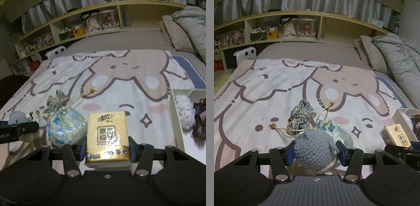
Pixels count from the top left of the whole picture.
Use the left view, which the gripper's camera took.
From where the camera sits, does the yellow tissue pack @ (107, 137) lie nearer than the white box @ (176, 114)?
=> Yep.
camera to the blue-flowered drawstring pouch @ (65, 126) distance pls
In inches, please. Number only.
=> 8.2
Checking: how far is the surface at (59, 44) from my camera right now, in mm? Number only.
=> 1090
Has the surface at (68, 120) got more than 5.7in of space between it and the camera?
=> Yep.
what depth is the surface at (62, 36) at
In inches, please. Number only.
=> 42.5
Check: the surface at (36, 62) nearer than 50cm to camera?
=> Nope.
